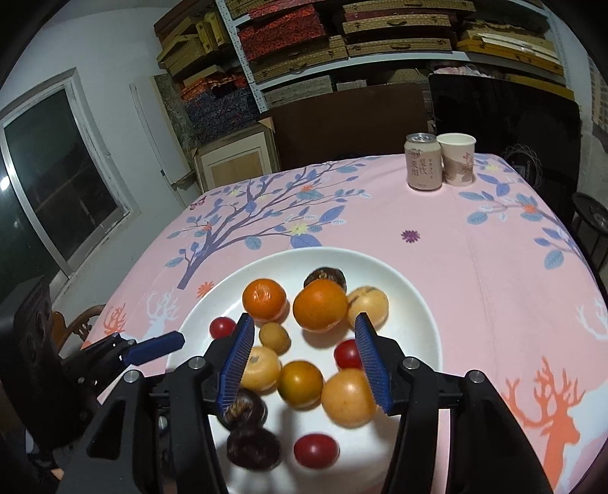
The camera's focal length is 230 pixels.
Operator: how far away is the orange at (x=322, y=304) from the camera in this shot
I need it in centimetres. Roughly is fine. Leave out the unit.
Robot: 18
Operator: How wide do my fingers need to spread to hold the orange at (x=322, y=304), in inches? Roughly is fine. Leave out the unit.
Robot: 2
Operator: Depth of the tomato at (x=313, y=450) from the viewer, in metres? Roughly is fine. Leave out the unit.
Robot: 0.12
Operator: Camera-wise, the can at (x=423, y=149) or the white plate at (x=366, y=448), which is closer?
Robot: white plate
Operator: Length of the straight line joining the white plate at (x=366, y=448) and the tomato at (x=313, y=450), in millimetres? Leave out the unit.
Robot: 41
